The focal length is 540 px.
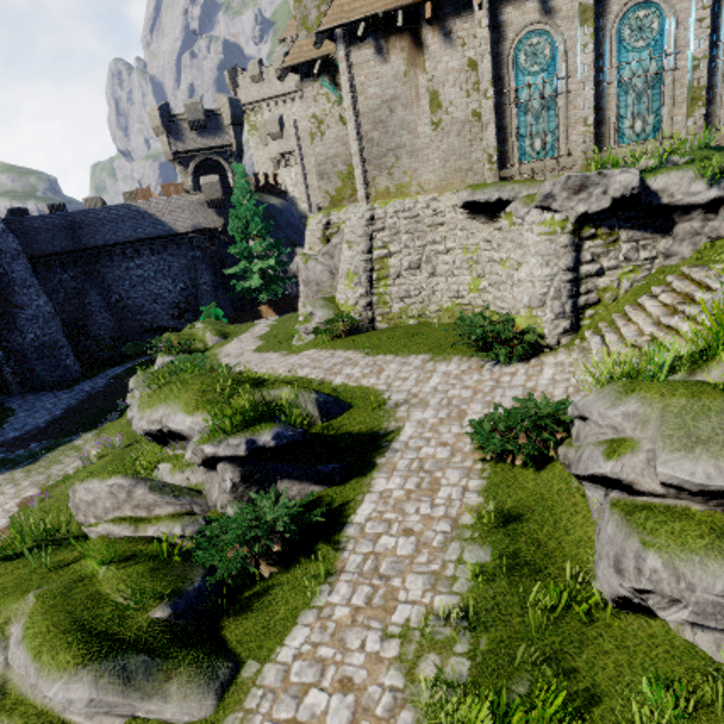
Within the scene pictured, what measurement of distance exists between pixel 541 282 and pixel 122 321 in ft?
122

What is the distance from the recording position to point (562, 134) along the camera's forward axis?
18.4 m

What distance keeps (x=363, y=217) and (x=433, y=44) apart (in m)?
5.85

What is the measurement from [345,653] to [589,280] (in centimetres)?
1173

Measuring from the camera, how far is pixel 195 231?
42.2 metres

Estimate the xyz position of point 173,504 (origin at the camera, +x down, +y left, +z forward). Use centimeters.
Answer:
(259, 339, 963)

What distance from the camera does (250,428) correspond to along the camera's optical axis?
30.6ft

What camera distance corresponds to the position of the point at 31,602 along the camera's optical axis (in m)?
7.25

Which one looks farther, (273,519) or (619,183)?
(619,183)

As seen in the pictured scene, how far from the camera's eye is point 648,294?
1376 cm

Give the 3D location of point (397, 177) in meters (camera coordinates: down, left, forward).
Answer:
(-6.66, -1.32, 20.63)

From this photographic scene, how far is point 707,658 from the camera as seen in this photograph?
570cm

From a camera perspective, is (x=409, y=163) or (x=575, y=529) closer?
(x=575, y=529)

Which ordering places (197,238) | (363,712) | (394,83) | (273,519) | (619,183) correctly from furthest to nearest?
1. (197,238)
2. (394,83)
3. (619,183)
4. (273,519)
5. (363,712)

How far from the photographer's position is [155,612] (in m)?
6.79

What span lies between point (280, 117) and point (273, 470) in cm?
5448

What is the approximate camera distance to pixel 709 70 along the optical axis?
54.6ft

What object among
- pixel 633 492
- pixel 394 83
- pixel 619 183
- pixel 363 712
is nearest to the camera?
pixel 363 712

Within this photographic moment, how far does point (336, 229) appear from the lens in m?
24.5

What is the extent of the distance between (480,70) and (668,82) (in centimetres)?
562

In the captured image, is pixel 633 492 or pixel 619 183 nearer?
pixel 633 492

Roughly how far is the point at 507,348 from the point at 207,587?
974 centimetres

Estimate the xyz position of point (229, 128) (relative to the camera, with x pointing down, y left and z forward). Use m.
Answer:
(-18.11, 10.34, 44.82)
